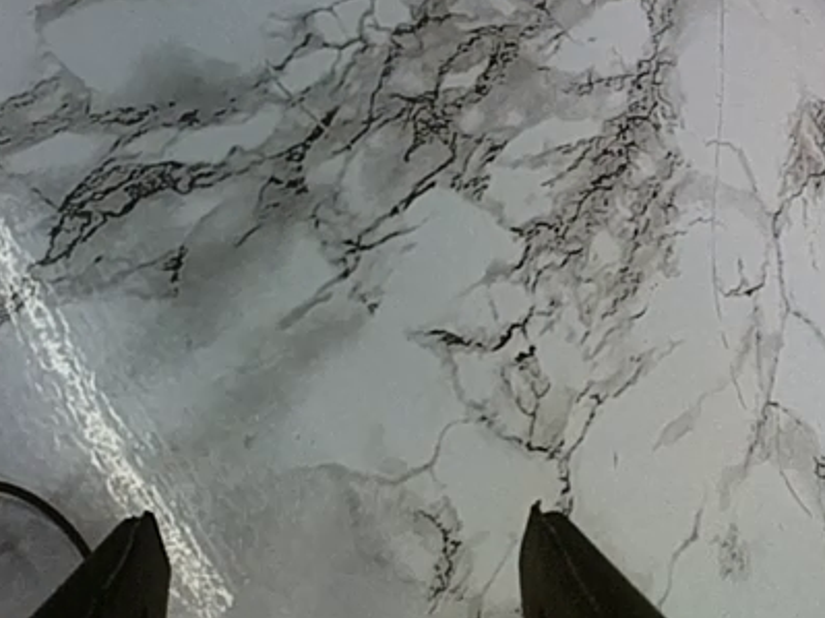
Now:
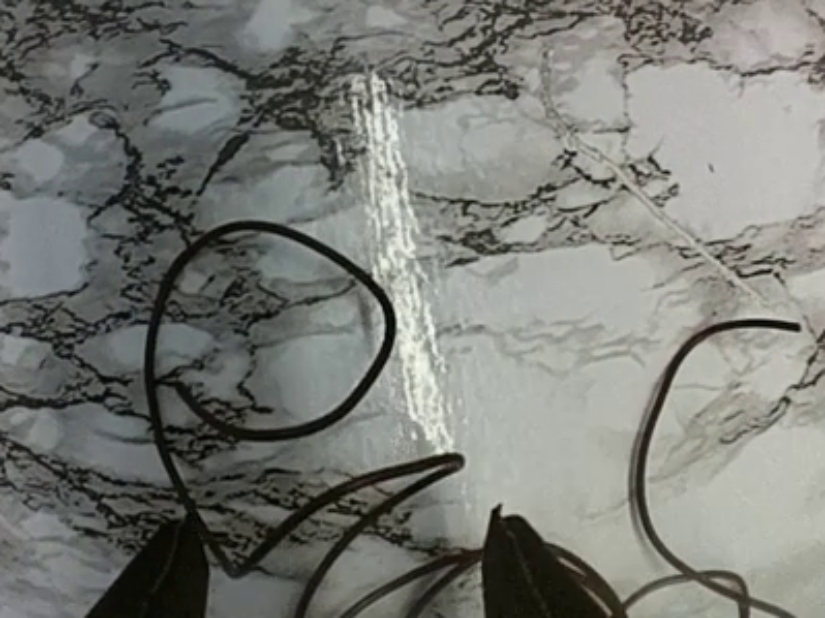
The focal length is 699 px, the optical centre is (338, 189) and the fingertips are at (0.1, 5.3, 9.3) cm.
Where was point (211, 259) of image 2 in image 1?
out of view
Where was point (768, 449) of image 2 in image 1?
[21, 337]
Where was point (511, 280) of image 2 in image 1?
out of view
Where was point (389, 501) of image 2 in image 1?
out of view
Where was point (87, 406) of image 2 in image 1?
out of view
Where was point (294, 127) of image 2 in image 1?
out of view
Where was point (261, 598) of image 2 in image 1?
out of view
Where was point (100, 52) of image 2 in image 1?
out of view
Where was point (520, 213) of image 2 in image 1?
out of view
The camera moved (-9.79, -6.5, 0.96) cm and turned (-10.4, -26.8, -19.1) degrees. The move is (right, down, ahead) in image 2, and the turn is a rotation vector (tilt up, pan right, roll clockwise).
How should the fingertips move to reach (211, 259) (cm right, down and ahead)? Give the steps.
In image 1: out of view, so can't triangulate
Estimated depth ≈ 13.5 cm
Right of the camera = (x - centre x) × depth / focal length = (211 - 338) × 13.5 / 699 = -2.5 cm
Down from the camera = (y - centre y) × depth / focal length = (259 - 189) × 13.5 / 699 = 1.4 cm
Offset = (right, down, depth) - fingertips = (-2.5, 1.4, 13.5) - (0.1, 5.3, 9.3) = (-2.6, -3.9, 4.2) cm
Would closing now pinch that exact spot? no
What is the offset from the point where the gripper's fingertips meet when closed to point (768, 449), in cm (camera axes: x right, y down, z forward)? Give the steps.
In image 1: (21, 337)
Lens distortion: too large to triangulate
Estimated depth ≈ 12.9 cm
Right of the camera ≈ 9.6 cm
Down from the camera ≈ 5.8 cm
Offset = (right, down, depth) - fingertips = (9.6, 5.8, 12.9) - (0.1, 5.3, 9.3) = (9.5, 0.5, 3.6) cm
Would closing now pinch that exact spot? no
